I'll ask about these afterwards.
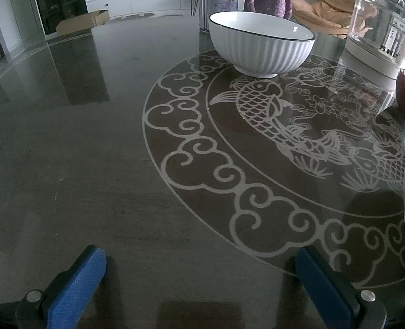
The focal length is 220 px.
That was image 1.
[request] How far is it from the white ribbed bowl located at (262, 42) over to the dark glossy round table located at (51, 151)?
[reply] That's roughly 20.4 centimetres.
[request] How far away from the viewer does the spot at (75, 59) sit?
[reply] It's 29.2 centimetres away.
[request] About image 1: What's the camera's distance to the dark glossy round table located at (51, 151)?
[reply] About 16.1 centimetres.
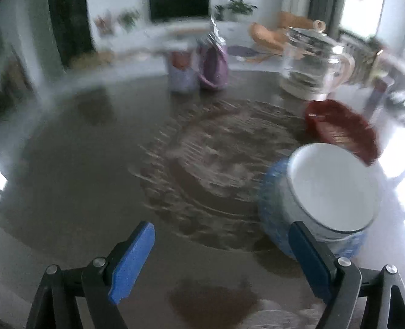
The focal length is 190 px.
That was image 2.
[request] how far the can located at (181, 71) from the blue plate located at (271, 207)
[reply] I get 35.2 centimetres.
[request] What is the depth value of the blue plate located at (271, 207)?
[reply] The camera is 18.8 centimetres from the blue plate located at (271, 207).
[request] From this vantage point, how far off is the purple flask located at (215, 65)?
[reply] Depth: 38.3 centimetres.
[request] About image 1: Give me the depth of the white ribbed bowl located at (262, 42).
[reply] Roughly 17.0 centimetres.
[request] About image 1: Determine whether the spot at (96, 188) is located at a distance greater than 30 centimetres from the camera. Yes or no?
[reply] no
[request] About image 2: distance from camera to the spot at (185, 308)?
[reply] The depth is 16.2 centimetres.
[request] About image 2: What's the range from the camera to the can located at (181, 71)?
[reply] The depth is 39.2 centimetres.
